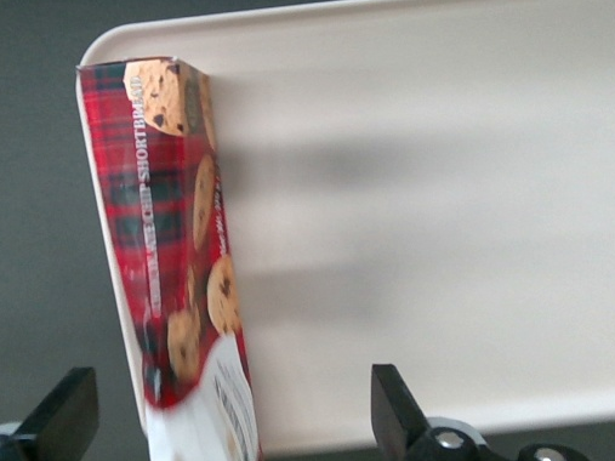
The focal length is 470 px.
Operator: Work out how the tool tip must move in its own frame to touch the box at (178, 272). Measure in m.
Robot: Left: 0.024 m, up: 0.023 m, forward: 0.041 m
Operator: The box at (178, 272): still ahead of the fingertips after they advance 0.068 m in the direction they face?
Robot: No
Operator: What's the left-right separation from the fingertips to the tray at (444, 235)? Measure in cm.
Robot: Right: 12.3 cm
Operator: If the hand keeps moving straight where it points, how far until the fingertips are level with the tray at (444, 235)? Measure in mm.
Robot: ~129 mm
